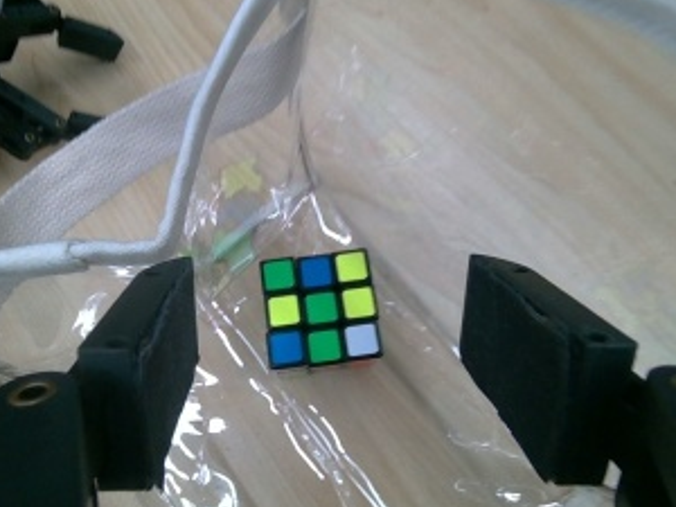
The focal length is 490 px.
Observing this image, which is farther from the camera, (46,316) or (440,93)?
(440,93)

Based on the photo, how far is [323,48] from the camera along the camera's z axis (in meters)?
0.357

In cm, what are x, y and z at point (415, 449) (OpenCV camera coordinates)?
(4.3, 11.1, 28.2)

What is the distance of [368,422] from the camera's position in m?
0.284

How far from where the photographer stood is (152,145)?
17.9cm

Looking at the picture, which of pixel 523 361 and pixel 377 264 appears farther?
pixel 377 264

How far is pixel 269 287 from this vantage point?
247mm

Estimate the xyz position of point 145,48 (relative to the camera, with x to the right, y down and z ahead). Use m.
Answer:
(-0.145, -0.155, 0.356)

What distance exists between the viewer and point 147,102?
0.171 meters

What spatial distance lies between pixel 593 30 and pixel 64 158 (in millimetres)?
370

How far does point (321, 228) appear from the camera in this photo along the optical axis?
0.317 meters

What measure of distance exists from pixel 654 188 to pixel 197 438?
1.071 ft

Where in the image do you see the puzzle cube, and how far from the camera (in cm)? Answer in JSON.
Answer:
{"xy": [321, 312], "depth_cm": 24.6}

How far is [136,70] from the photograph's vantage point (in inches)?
13.78

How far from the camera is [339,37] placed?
0.360m

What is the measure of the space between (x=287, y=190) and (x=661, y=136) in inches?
9.90

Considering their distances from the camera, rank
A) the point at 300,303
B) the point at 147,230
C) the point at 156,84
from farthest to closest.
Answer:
the point at 156,84 → the point at 147,230 → the point at 300,303

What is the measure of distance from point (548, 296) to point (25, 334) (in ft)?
1.015
